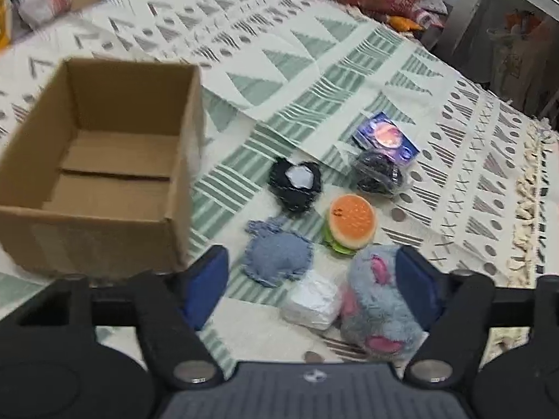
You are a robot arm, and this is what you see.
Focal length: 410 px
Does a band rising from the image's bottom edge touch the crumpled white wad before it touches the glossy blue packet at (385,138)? yes
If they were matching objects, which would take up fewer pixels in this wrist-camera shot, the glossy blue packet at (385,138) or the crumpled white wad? the glossy blue packet
